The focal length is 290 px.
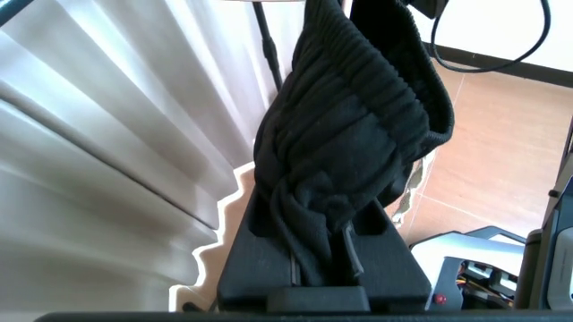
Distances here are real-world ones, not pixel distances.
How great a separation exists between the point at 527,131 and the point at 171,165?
1.562 m

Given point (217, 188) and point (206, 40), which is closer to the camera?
point (206, 40)

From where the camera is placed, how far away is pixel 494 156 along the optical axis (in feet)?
4.307

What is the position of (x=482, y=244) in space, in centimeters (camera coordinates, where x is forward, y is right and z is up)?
(96.6, 66.4, -28.0)

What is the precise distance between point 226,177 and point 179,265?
41.1 cm

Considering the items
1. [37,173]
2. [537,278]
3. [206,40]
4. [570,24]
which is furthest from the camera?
[570,24]

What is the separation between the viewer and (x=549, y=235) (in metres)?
0.392

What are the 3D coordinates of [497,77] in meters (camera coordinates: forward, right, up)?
(1.496, 1.109, 0.443)

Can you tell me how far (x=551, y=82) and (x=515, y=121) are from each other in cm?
28.9

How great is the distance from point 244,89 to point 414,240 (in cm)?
94.3

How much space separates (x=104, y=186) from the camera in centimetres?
74.7

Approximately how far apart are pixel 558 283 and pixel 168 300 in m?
1.280

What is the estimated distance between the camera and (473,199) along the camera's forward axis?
124.5 centimetres

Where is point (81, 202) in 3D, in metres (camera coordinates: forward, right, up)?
(0.711, -0.507, -0.102)

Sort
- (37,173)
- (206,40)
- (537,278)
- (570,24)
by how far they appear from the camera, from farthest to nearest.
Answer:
(570,24), (206,40), (37,173), (537,278)

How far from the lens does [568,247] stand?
369 mm

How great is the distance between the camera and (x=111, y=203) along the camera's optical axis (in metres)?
0.790

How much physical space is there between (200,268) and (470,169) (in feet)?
4.329

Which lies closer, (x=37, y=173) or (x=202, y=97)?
(x=37, y=173)

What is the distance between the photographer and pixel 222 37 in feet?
2.983

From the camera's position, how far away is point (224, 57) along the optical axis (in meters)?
0.958

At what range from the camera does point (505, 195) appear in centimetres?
122.6

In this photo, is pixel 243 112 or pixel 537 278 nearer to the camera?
pixel 537 278
